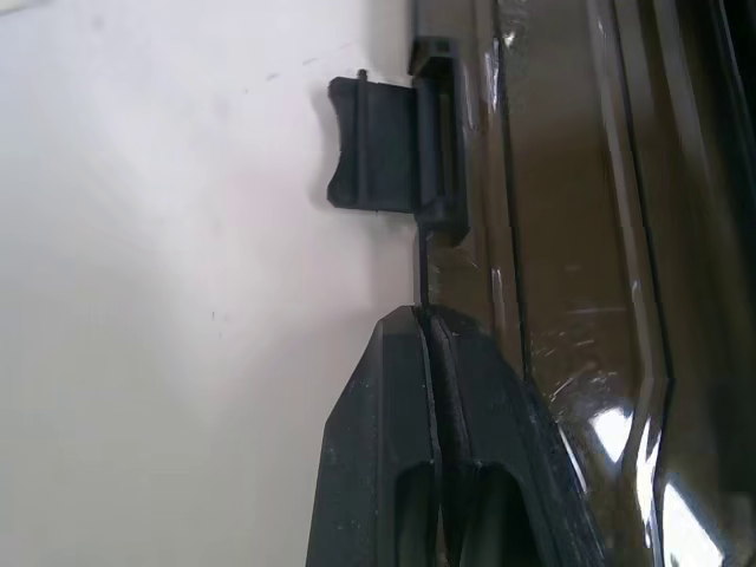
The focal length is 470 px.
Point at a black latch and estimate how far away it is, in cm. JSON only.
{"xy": [403, 156], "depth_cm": 10.9}
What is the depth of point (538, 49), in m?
0.120
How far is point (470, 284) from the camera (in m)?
0.103
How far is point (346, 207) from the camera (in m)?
0.109
